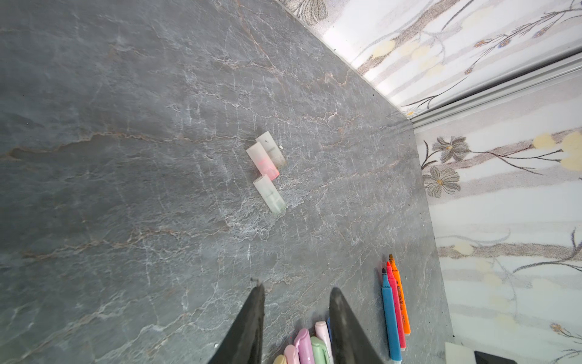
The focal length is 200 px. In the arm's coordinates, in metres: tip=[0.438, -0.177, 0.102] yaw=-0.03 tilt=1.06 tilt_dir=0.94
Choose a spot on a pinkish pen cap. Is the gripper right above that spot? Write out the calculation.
Pinkish pen cap: at (257, 153)
Where the gripper would land: (215, 280)
Error right in the picture ≈ 0.020 m
Error up in the picture ≈ 0.100 m
Picture right, in the arm's axes = (cos(yaw), sin(yaw)) = (cos(-0.03), sin(-0.03)) = (1.000, -0.030)
Picture up, in the arm's axes = (-sin(yaw), cos(yaw)) = (0.030, 1.000)
Move = error right * picture right + error up * picture up = 0.020 * (1.000, -0.030) + 0.100 * (0.030, 1.000) = (0.023, 0.099) m
Target = tip + move = (0.438, -0.177) + (0.023, 0.099) = (0.461, -0.078) m
Distance to move = sqrt(0.023^2 + 0.099^2) = 0.102 m
Lined up (within 0.02 m)? 0.102 >= 0.02, so no
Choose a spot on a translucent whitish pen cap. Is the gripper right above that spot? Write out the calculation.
Translucent whitish pen cap: at (269, 193)
Where the gripper would land: (215, 280)
Error right in the picture ≈ 0.035 m
Error up in the picture ≈ 0.066 m
Picture right, in the arm's axes = (cos(yaw), sin(yaw)) = (cos(-0.03), sin(-0.03)) = (1.000, -0.030)
Picture up, in the arm's axes = (-sin(yaw), cos(yaw)) = (0.030, 1.000)
Move = error right * picture right + error up * picture up = 0.035 * (1.000, -0.030) + 0.066 * (0.030, 1.000) = (0.037, 0.065) m
Target = tip + move = (0.438, -0.177) + (0.037, 0.065) = (0.475, -0.112) m
Distance to move = sqrt(0.037^2 + 0.065^2) = 0.075 m
Lined up (within 0.02 m)? 0.075 >= 0.02, so no
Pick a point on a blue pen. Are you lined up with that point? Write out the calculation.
Blue pen: at (386, 291)
Where the gripper would land: (215, 280)
Error right in the picture ≈ 0.265 m
Error up in the picture ≈ -0.031 m
Picture right, in the arm's axes = (cos(yaw), sin(yaw)) = (cos(-0.03), sin(-0.03)) = (1.000, -0.030)
Picture up, in the arm's axes = (-sin(yaw), cos(yaw)) = (0.030, 1.000)
Move = error right * picture right + error up * picture up = 0.265 * (1.000, -0.030) + (-0.031) * (0.030, 1.000) = (0.264, -0.039) m
Target = tip + move = (0.438, -0.177) + (0.264, -0.039) = (0.702, -0.216) m
Distance to move = sqrt(0.264^2 + (-0.039)^2) = 0.267 m
Lined up (within 0.02 m)? 0.267 >= 0.02, so no
